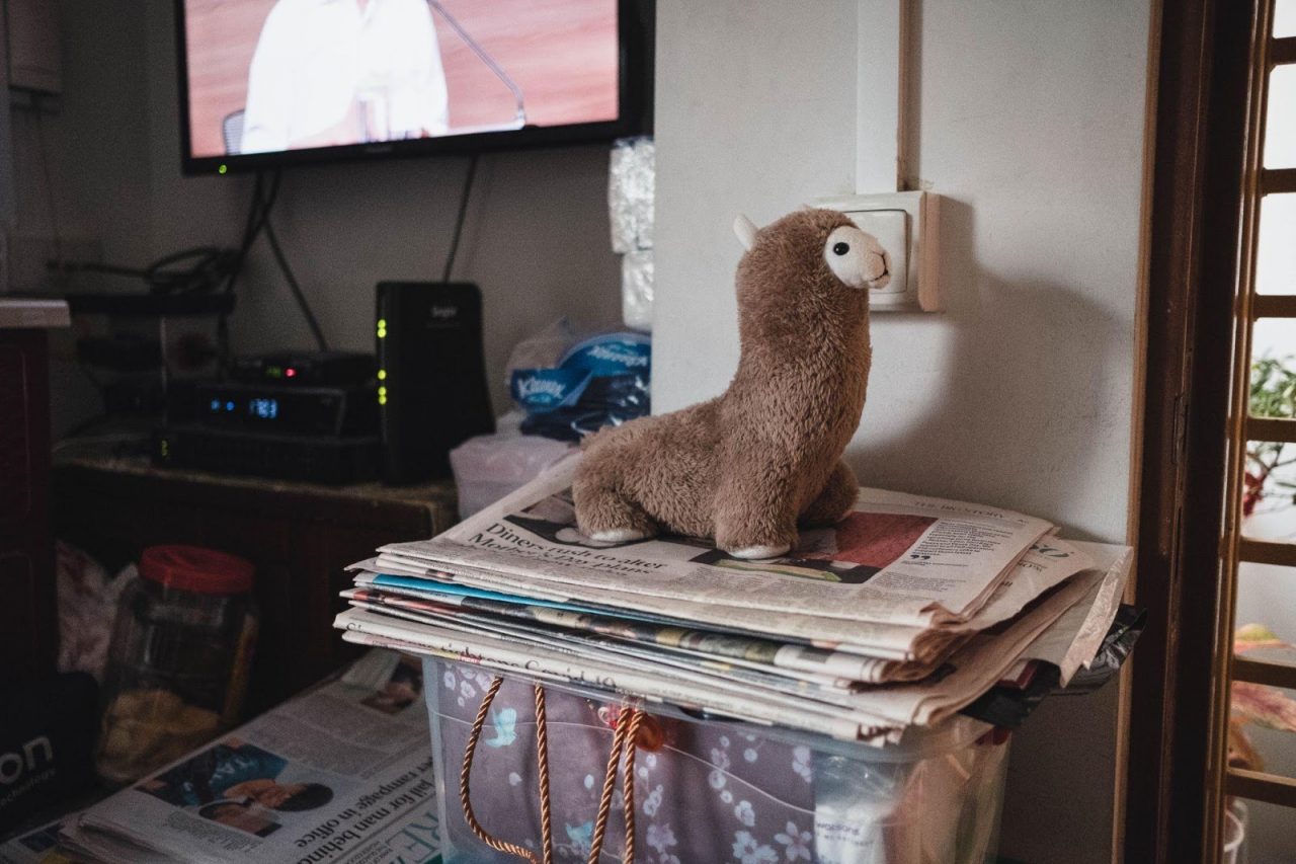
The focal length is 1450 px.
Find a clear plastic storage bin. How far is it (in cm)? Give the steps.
Pixel: (709, 784)
Opposite edges: (434, 758), (999, 809)
Span in pixels = √((999 − 434)² + (809 − 758)²) = 567 px
Physical span ≈ 29.0 cm
Depth = focal length × physical span / span in pixels = 1450 × 29.0 / 567 = 74.2 cm
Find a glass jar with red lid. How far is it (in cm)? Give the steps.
Pixel: (176, 659)
Opposite edges: (130, 781), (216, 550)
Span in pixels = √((216 − 130)² + (781 − 550)²) = 246 px
Physical span ≈ 24.5 cm
Depth = focal length × physical span / span in pixels = 1450 × 24.5 / 246 = 144.4 cm
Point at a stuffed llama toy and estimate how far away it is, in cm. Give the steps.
Pixel: (758, 411)
Opposite edges: (629, 541), (870, 235)
Span in pixels = √((870 − 629)² + (541 − 235)²) = 390 px
Physical span ≈ 21.4 cm
Depth = focal length × physical span / span in pixels = 1450 × 21.4 / 390 = 79.6 cm
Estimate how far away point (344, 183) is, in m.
1.829
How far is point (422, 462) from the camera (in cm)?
147.6
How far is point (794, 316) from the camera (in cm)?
78.4
